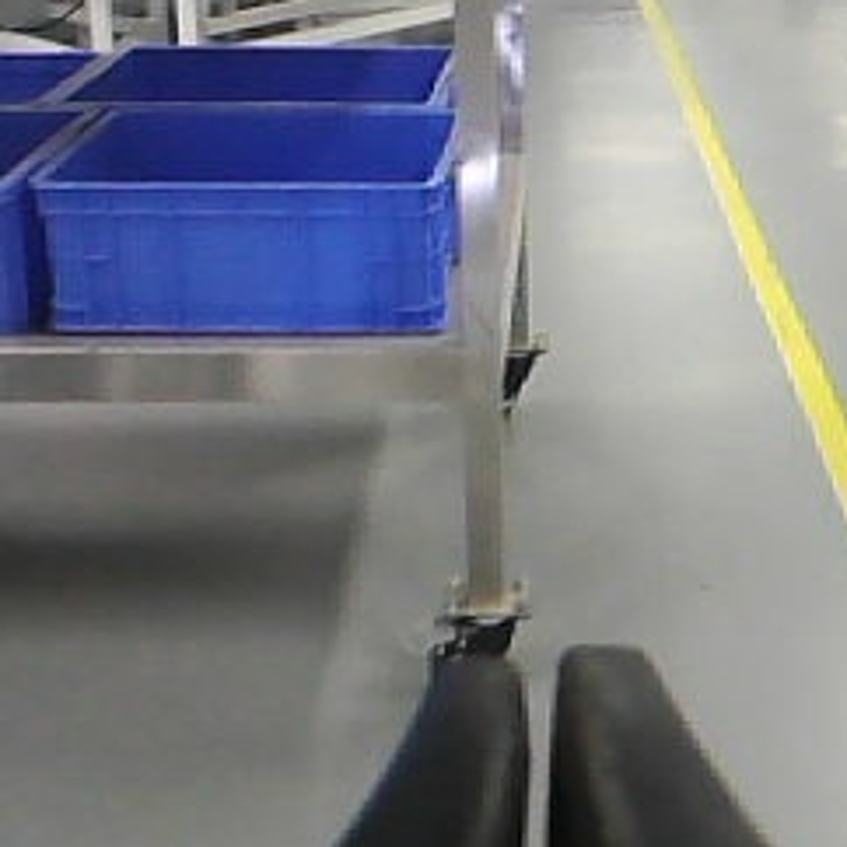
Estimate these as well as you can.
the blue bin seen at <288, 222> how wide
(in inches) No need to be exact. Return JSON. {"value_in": 16}
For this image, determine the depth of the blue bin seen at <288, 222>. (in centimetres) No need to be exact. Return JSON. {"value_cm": 168}
